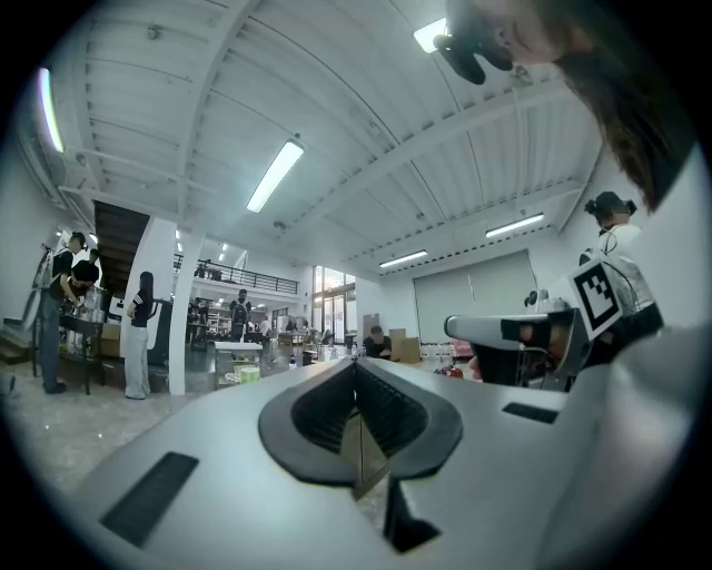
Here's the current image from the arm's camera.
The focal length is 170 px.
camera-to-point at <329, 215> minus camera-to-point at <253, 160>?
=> around 3.7 feet
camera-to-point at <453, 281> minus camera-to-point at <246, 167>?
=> around 9.5 feet
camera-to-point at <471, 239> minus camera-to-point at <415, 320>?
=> around -4.5 feet
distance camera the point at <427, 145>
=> around 4.4 feet
